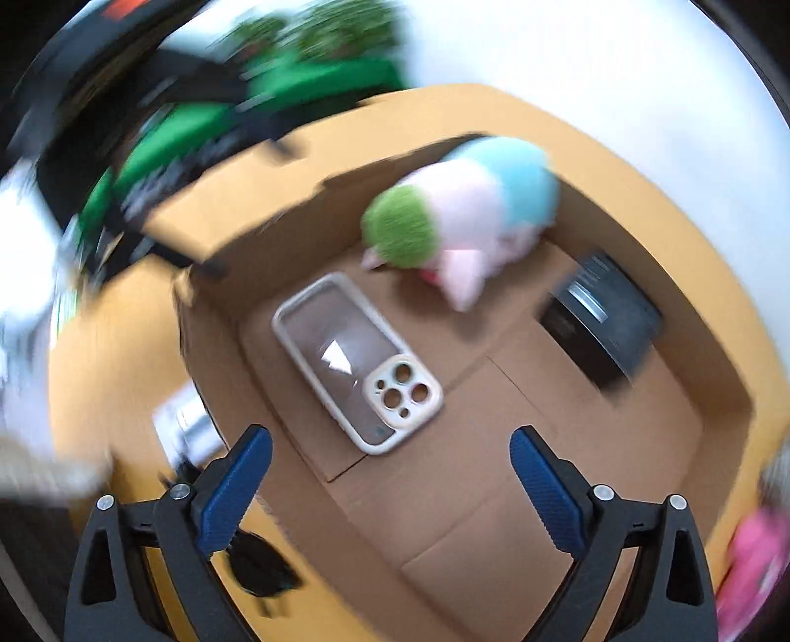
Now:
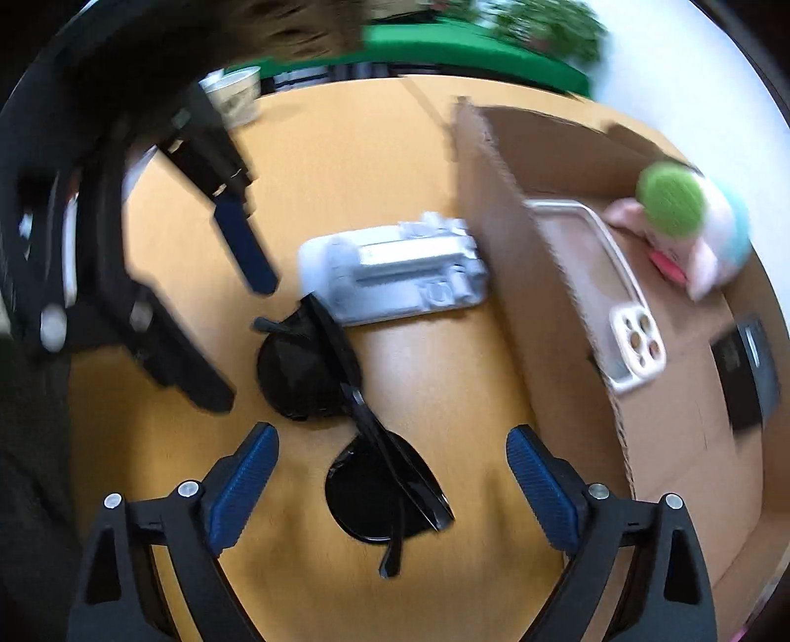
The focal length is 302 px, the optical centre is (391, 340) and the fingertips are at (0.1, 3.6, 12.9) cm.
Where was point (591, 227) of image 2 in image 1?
[343, 292]
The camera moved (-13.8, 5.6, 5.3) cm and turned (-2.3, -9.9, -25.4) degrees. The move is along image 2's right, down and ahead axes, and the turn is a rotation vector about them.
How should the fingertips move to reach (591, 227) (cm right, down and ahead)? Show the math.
In image 1: (343, 292)
Lens distortion: too large to triangulate
Depth ≈ 19.9 cm
Right of the camera ≈ 16.8 cm
Down from the camera ≈ -9.5 cm
From the fingertips = (right, down, depth) − fingertips = (16.8, -9.5, 19.9) − (0.1, 3.6, 12.9) = (16.7, -13.1, 7.0) cm
Between the fingers? no
